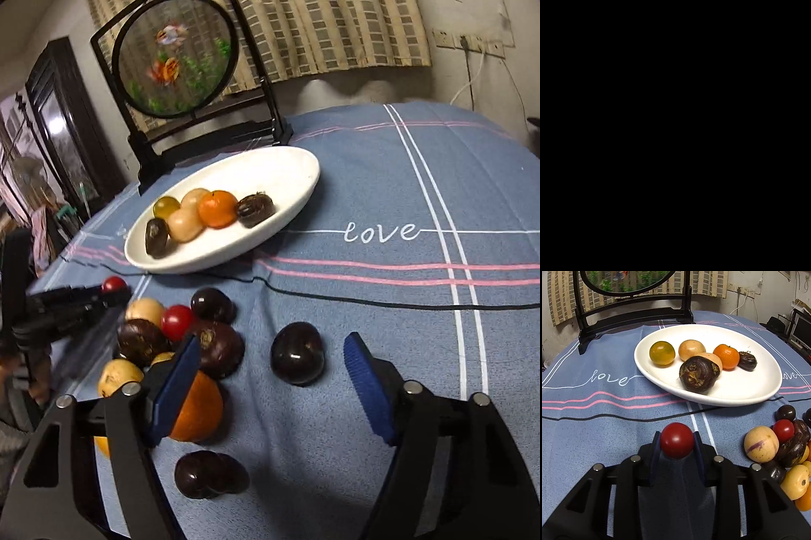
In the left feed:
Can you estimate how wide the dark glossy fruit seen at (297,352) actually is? Approximately 3.0cm.
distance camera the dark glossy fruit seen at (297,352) 13.0cm.
